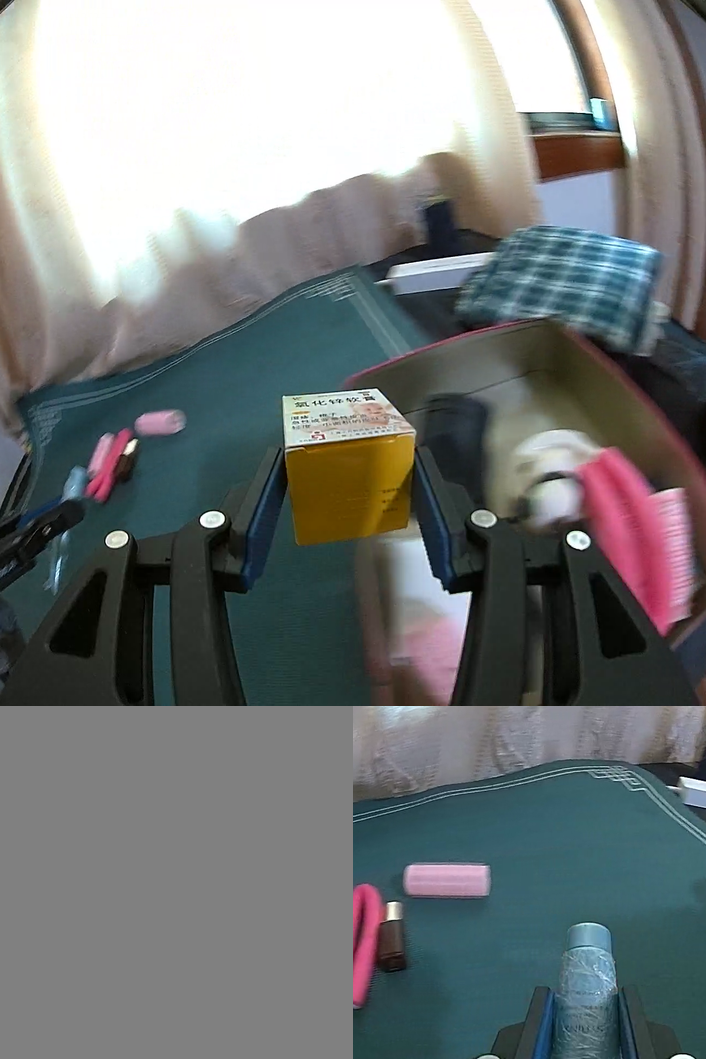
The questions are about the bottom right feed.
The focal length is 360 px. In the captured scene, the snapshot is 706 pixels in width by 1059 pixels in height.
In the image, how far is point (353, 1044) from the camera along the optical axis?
195 mm

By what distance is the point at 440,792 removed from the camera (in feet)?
1.511

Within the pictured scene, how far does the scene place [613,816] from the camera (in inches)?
16.65

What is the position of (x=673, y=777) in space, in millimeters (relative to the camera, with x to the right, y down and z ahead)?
(245, -188, 560)

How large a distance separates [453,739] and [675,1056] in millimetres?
449

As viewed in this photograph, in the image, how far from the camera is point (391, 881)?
12.63 inches

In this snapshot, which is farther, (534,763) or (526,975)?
(534,763)

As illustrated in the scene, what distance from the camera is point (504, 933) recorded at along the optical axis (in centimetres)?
27.4

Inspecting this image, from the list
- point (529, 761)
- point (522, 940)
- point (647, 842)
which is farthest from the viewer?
point (529, 761)

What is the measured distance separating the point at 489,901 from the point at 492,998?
9.5 centimetres

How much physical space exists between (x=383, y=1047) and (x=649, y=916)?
23.3cm

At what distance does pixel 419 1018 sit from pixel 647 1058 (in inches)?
7.19

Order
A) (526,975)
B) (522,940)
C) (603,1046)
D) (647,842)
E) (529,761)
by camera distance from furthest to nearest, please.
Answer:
(529,761) → (647,842) → (522,940) → (526,975) → (603,1046)

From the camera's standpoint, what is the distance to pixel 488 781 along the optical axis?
0.488m

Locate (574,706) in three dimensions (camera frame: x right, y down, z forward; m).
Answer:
(0.060, -0.265, 0.484)

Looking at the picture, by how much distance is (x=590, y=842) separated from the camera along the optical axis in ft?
1.229

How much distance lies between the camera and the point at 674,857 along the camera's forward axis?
14.23 inches

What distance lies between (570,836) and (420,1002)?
0.788 ft

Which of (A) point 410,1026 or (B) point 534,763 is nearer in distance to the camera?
(A) point 410,1026

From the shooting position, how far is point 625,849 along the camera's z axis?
1.210 feet

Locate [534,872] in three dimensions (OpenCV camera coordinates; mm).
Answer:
(5, -10, 333)

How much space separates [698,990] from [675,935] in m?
0.055

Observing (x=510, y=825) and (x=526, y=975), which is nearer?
(x=526, y=975)
